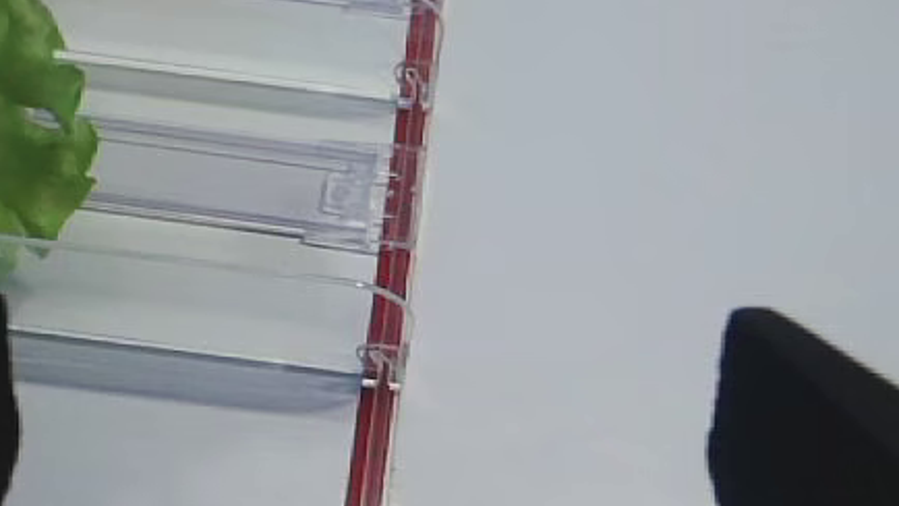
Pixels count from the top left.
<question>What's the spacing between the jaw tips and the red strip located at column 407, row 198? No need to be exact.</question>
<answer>0.22m</answer>
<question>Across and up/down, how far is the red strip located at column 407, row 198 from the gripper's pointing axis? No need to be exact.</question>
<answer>right: 0.01m, down: 0.07m</answer>
